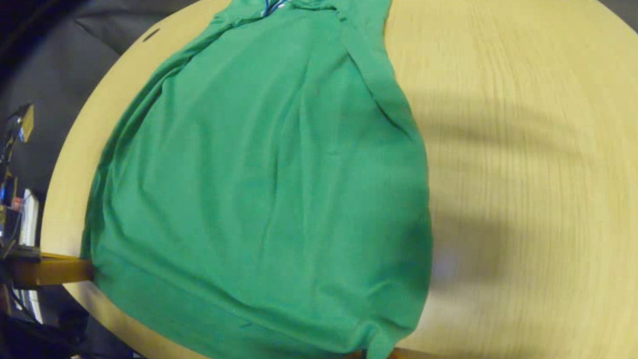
What's the distance to the surface at x=592, y=242 from the camera position, in inches? about 3.6 in
What's the distance to the surface at x=257, y=116 from the camera position, in inches? about 7.4 in
What's the distance to the surface at x=460, y=322 from the camera position, in inches? about 4.0 in
